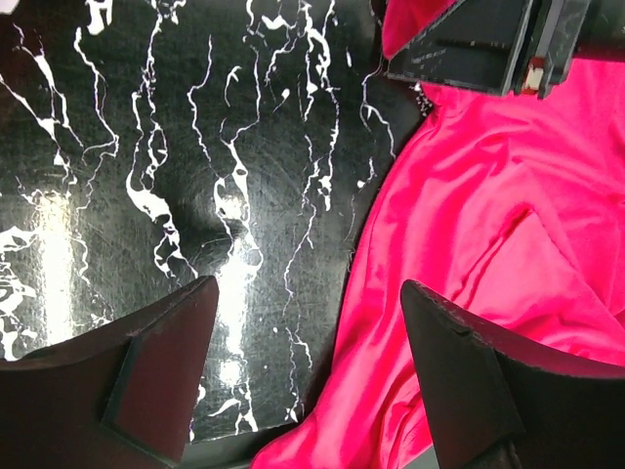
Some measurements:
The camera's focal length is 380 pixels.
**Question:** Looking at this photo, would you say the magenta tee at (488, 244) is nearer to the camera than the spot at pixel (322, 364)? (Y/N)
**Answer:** N

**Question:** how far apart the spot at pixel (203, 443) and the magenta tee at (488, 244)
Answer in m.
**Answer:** About 0.303 metres

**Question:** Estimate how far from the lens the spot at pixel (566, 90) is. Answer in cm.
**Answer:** About 38.3 centimetres

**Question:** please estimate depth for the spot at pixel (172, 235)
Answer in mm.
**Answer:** About 255 millimetres

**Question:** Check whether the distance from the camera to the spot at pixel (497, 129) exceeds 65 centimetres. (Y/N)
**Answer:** N

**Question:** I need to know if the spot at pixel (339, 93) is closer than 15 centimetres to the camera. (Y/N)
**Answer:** N

